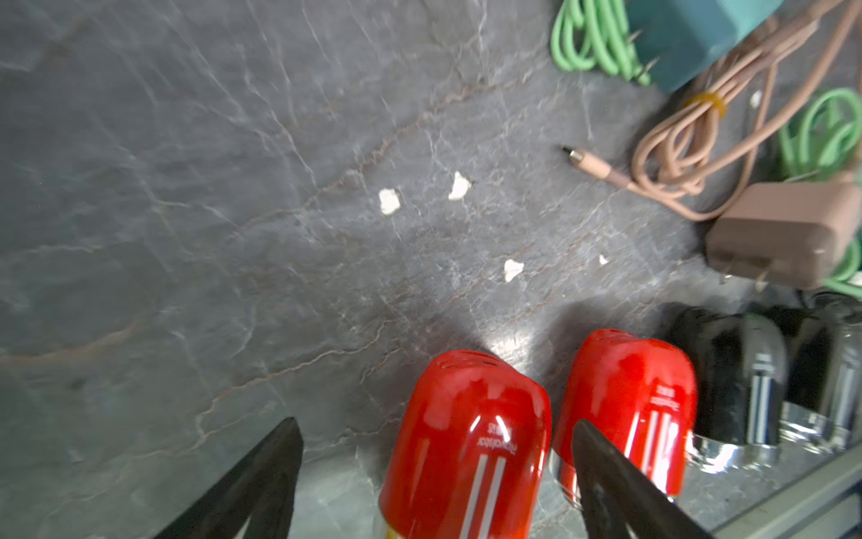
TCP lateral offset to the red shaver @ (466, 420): right 0.3 inches
